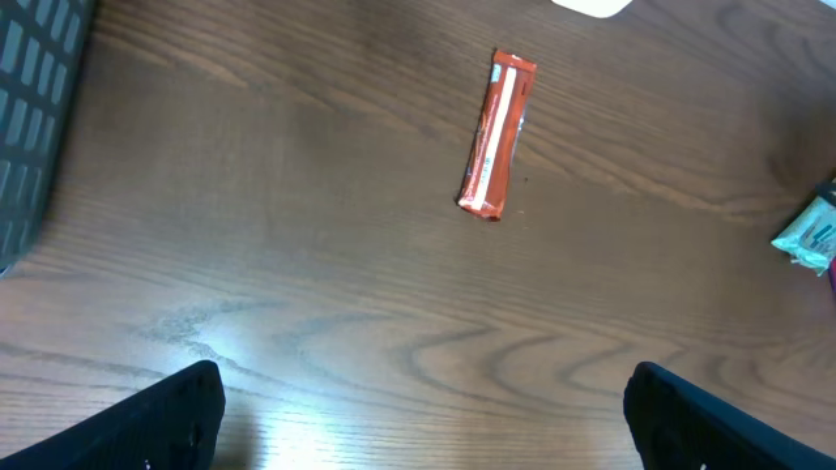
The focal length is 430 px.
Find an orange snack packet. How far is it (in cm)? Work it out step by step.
Position in the image: (483, 195)
Edge pixels: (478, 214), (517, 56)
Span in pixels = sqrt((517 - 478)^2 + (214 - 56)^2) = 163 px
Actual span: about 17.7 cm
Distance from the camera = focal length * actual span / span in pixels = 430 * 17.7 / 163 = 46.7 cm
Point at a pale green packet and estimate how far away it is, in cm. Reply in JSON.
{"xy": [805, 240], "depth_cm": 57.2}
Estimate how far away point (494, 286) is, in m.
0.453
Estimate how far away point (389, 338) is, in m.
0.418
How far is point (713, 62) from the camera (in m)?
0.551
